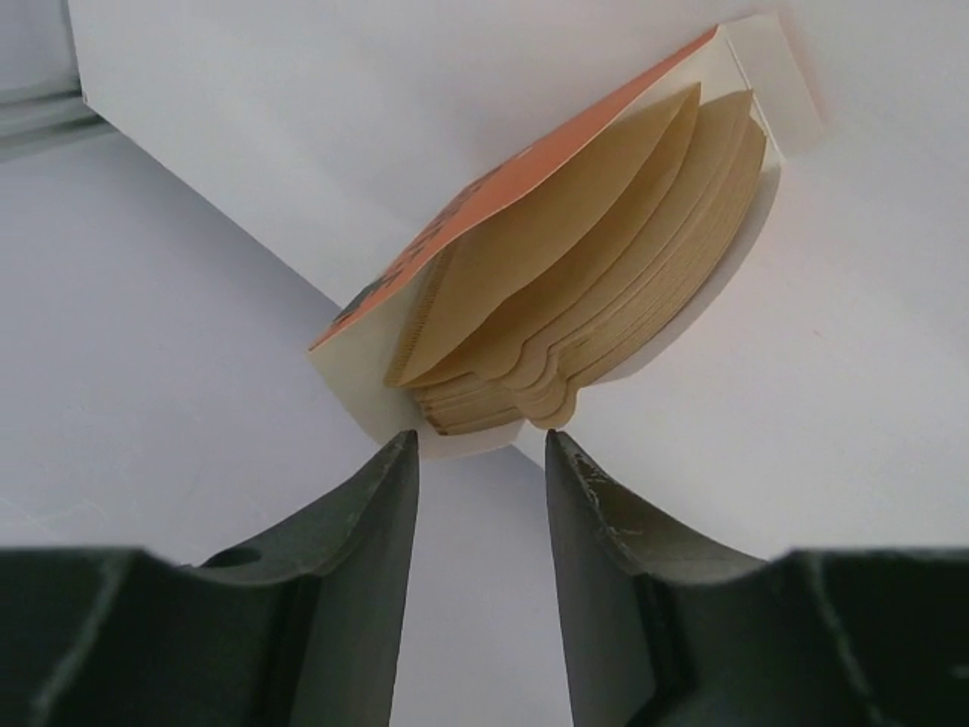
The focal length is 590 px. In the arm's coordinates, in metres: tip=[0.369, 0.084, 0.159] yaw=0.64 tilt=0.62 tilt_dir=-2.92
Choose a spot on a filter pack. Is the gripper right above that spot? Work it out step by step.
Filter pack: at (591, 256)
Where the gripper would land: (582, 331)
Offset right in the image ≈ -0.006 m
Offset up in the image ≈ 0.017 m
Image right, in the arm's axes = (cos(yaw), sin(yaw)) = (cos(0.64), sin(0.64)) = (0.802, 0.597)
Image up, in the arm's axes = (-sin(yaw), cos(yaw)) = (-0.597, 0.802)
Move = offset right × image right + offset up × image up = -0.006 × (0.802, 0.597) + 0.017 × (-0.597, 0.802) = (-0.015, 0.010) m
Goal = tip + move = (0.369, 0.084) + (-0.015, 0.010) = (0.354, 0.094) m
Length of the move = √((-0.015)² + 0.010²) = 0.018 m
Lined up (within 0.02 m)? 0.018 < 0.02, so yes
